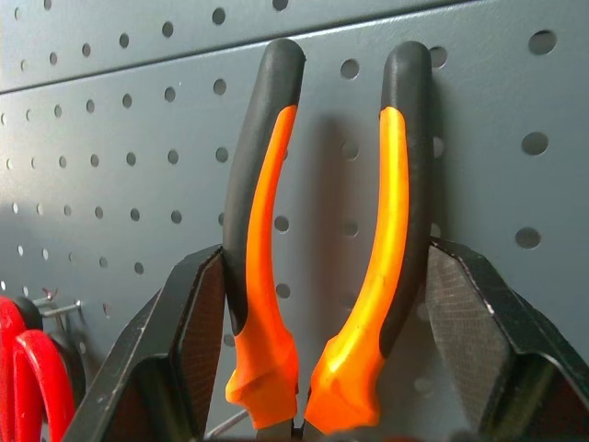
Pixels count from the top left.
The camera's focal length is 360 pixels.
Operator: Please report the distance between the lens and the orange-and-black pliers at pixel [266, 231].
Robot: About 8.8 centimeters.
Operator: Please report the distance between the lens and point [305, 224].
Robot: About 12.3 centimeters.
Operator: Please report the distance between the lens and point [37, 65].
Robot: About 17.7 centimeters.
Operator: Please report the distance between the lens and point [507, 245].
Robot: About 9.7 centimeters.
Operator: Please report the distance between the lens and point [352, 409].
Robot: About 8.6 centimeters.
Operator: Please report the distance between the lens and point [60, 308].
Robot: About 19.5 centimeters.
